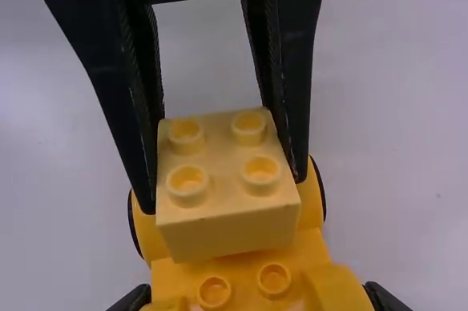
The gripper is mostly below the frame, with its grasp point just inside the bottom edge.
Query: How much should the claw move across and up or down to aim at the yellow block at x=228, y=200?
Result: 0.008 meters left and 0.037 meters up to line up with the yellow block at x=228, y=200.
